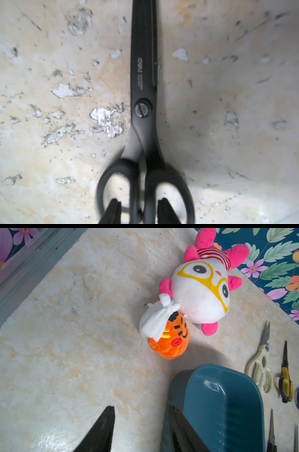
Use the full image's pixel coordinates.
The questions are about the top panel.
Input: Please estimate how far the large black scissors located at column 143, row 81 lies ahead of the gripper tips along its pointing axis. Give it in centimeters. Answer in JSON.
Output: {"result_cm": 2.1}
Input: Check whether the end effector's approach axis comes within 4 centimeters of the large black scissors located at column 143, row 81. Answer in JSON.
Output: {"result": false}
